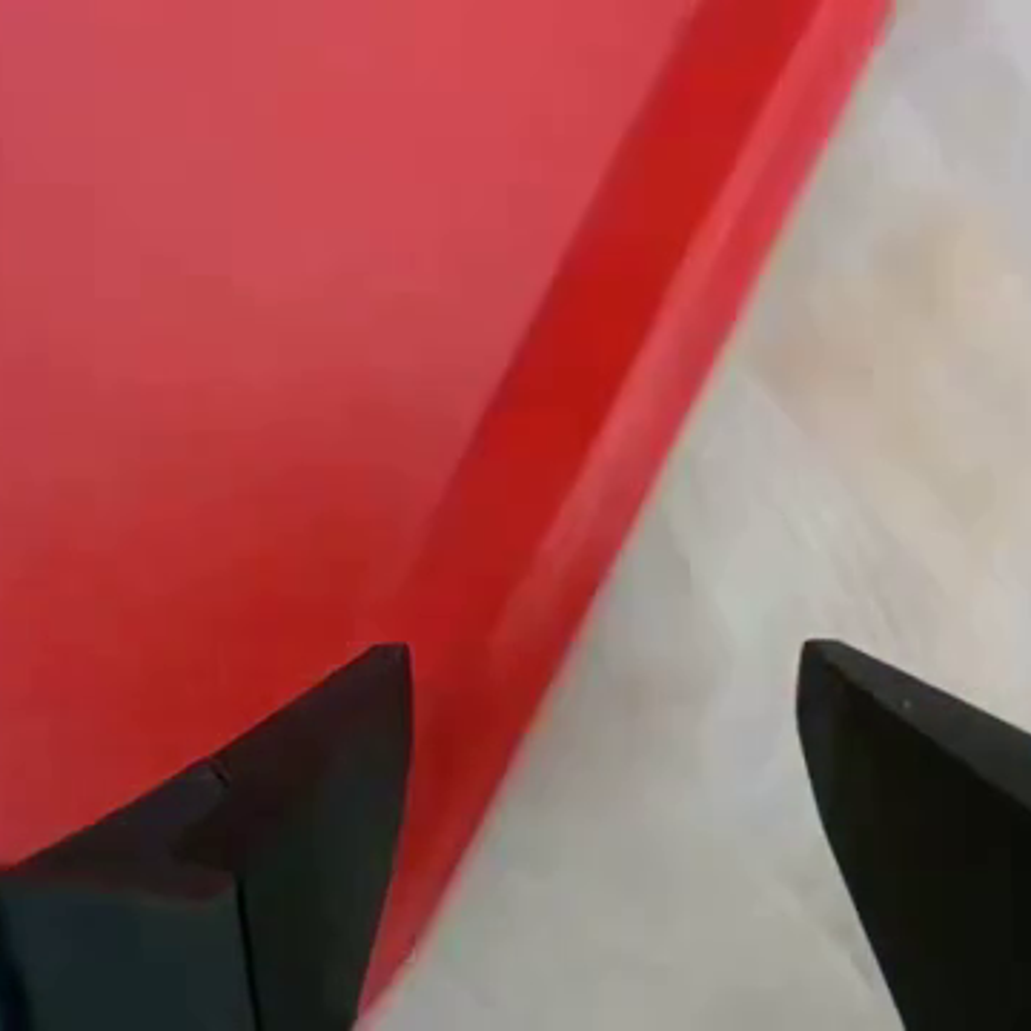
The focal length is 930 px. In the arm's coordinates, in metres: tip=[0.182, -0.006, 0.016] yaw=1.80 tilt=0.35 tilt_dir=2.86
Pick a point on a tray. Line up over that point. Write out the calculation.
Tray: at (21, 373)
Where the gripper would land: (559, 644)
Gap right in the picture: about -0.073 m
Gap up in the picture: about 0.036 m
Picture right, in the arm's axes = (cos(yaw), sin(yaw)) = (cos(1.80), sin(1.80)) = (-0.227, 0.974)
Picture up, in the arm's axes = (-sin(yaw), cos(yaw)) = (-0.974, -0.227)
Move = gap right * picture right + gap up * picture up = -0.073 * (-0.227, 0.974) + 0.036 * (-0.974, -0.227) = (-0.018, -0.079) m
Goal = tip + move = (0.182, -0.006) + (-0.018, -0.079) = (0.164, -0.085) m
Distance to move = sqrt((-0.018)^2 + (-0.079)^2) = 0.081 m
Lined up to begin with (within 0.02 m)? 0.081 >= 0.02, so no
